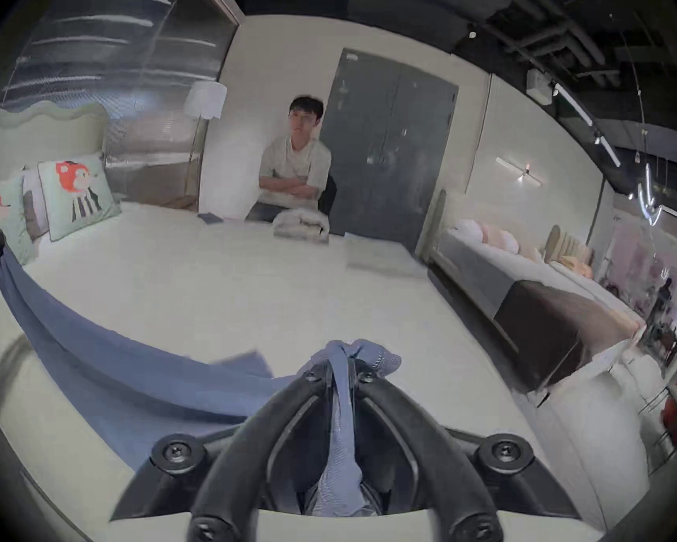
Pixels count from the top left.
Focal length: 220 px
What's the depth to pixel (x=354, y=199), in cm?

around 244.3 cm

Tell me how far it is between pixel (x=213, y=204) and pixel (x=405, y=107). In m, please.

around 2.456 m

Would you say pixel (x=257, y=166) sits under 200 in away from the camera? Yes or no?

yes

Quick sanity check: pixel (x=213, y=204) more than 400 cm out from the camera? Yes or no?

no

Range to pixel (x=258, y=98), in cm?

around 187.0 cm

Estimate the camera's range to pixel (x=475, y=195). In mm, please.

around 2379 mm

